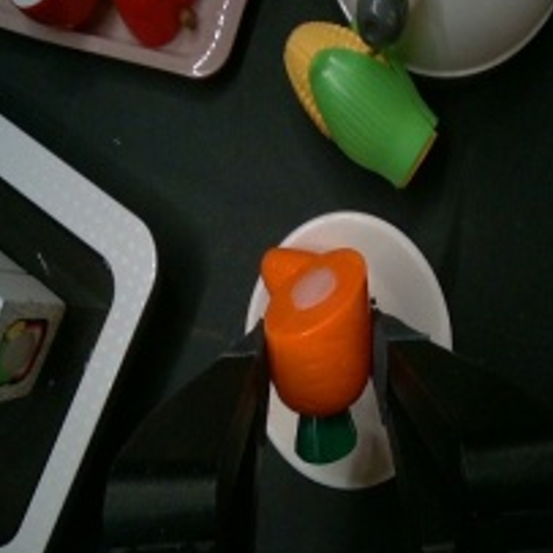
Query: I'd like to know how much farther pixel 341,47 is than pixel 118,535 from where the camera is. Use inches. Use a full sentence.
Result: Relative to pixel 118,535, pixel 341,47 is further back by 5.1 inches.
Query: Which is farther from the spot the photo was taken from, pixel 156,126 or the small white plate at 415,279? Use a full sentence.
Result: From the camera's viewpoint, the farther of pixel 156,126 and the small white plate at 415,279 is pixel 156,126.
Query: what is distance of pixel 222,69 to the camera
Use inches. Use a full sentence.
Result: The estimated depth of pixel 222,69 from the camera is 9.7 inches.
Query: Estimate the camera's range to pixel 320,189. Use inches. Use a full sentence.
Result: The distance between the camera and pixel 320,189 comes out to 9.1 inches.
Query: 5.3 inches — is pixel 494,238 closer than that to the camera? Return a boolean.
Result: false
